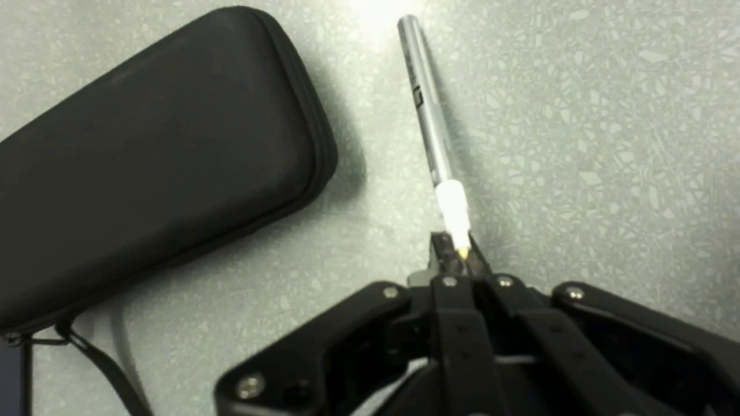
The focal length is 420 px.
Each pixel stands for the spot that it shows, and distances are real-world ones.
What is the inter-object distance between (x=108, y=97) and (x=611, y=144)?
0.751 ft

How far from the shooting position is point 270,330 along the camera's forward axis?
0.232 m

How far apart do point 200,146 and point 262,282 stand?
0.280ft

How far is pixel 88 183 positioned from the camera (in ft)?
0.663

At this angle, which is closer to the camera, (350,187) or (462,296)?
(462,296)

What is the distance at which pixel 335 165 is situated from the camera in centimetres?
20.4

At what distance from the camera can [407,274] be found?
211 millimetres

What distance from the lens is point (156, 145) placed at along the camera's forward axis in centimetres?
19.1

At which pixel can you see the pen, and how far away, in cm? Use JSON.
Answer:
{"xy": [427, 103], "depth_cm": 18.8}

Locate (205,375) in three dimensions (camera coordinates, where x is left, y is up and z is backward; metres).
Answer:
(0.096, -0.095, -0.244)

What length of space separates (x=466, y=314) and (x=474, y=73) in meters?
0.139

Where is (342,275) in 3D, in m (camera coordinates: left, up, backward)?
(0.016, -0.034, -0.221)

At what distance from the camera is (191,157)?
18.7 cm

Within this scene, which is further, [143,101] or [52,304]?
[52,304]

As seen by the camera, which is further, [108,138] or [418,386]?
[108,138]

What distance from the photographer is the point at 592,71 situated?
0.619 ft

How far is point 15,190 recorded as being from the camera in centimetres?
21.8

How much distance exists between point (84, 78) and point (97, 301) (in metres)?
0.152
